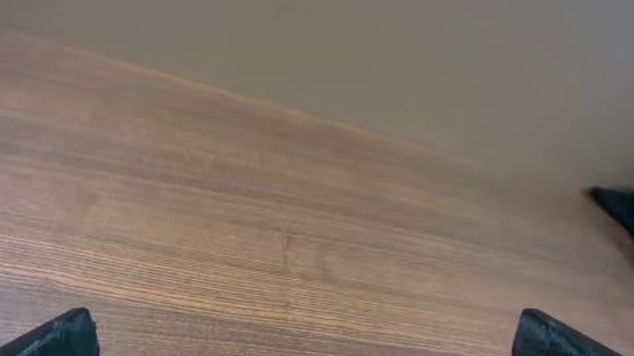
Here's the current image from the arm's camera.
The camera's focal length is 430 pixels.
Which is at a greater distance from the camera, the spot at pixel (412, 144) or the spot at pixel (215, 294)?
the spot at pixel (412, 144)
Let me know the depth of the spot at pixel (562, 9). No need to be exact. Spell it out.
twenty-three inches
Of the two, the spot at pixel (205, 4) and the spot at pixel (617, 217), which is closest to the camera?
the spot at pixel (205, 4)
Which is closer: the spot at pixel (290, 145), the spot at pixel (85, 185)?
the spot at pixel (85, 185)
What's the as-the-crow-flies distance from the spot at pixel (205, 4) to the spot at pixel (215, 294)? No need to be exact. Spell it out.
fifteen inches
